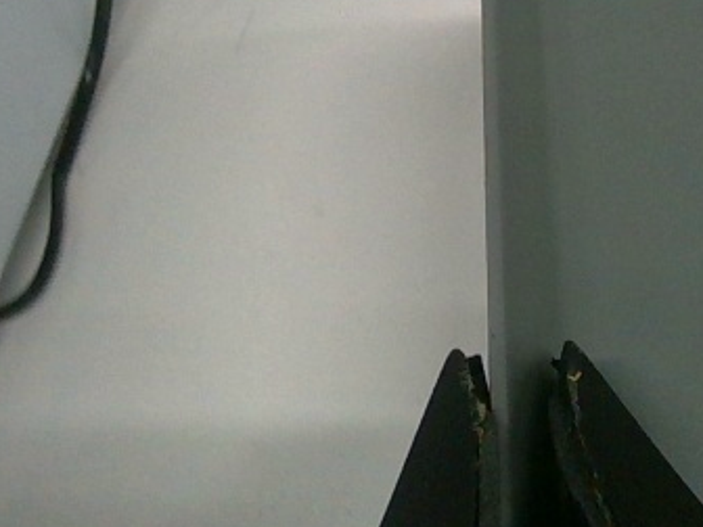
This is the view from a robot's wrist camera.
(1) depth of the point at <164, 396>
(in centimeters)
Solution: about 22.7 cm
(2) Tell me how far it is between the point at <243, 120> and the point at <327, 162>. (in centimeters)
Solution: about 3.5 cm
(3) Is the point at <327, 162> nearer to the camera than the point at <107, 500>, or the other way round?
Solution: the point at <107, 500>
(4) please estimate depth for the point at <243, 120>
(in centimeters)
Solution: about 26.6 cm
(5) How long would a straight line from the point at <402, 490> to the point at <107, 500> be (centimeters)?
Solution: about 15.8 cm
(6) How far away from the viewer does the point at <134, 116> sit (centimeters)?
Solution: about 27.9 cm
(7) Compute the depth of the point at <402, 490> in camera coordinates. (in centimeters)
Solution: about 7.7 cm
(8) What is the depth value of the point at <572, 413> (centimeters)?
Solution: about 8.4 cm
